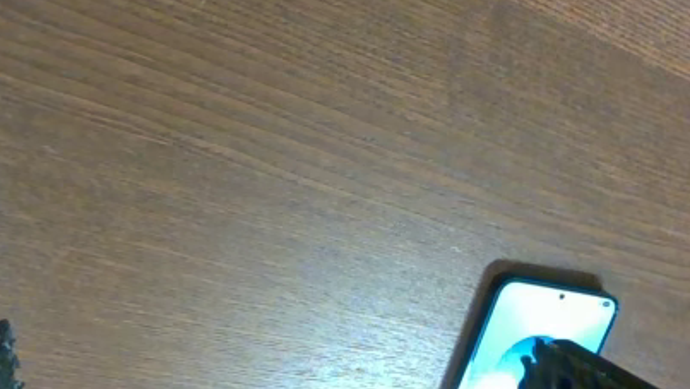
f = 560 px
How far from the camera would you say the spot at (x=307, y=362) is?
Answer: roughly 27.3cm
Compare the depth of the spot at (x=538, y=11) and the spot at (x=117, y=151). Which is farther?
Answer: the spot at (x=538, y=11)
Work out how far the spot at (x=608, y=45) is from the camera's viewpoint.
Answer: roughly 27.5cm
